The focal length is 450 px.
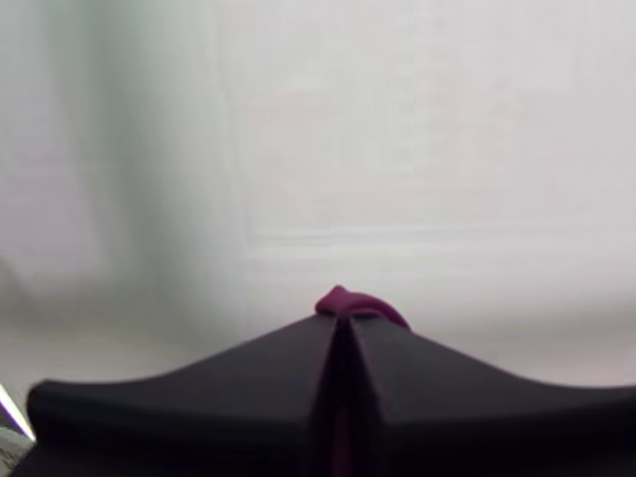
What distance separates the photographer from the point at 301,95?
0.429 metres

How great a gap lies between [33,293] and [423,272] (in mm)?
562

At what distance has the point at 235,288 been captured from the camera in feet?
1.844

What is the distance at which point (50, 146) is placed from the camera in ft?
1.516

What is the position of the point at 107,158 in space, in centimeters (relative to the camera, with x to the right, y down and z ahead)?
(-24.1, -8.7, 47.1)

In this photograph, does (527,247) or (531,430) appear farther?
(527,247)

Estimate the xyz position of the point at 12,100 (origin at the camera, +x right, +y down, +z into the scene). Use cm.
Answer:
(-36.4, -15.3, 42.9)

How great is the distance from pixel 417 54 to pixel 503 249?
257 millimetres

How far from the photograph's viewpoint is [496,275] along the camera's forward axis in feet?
1.755

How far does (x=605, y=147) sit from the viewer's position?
438 mm

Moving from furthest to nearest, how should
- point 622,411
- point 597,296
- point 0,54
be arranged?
point 597,296
point 0,54
point 622,411

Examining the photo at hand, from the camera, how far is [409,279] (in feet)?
1.781

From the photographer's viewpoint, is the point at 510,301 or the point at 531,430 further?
the point at 510,301

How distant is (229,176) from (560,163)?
0.370 meters

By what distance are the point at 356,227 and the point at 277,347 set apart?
0.436 meters

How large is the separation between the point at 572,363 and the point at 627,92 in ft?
1.378

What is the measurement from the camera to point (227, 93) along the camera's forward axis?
42.9 centimetres

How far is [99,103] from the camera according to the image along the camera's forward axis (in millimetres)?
435

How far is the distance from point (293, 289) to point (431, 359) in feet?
1.624

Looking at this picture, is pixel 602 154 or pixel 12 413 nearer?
pixel 602 154

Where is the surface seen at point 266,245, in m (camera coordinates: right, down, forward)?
(-0.060, 0.008, 0.526)

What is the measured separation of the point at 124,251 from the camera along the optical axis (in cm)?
53.9

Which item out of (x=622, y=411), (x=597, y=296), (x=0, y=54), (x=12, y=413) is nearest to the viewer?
(x=622, y=411)
